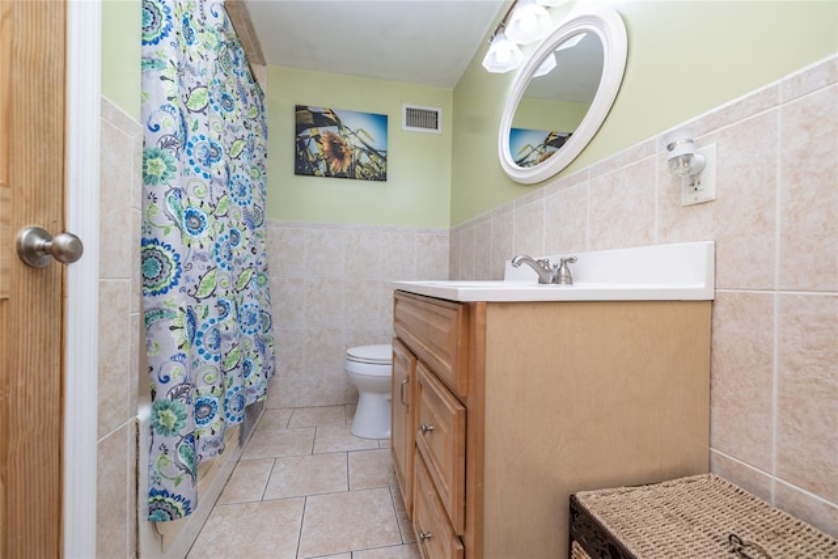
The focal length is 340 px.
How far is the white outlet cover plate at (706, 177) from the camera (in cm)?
70.6
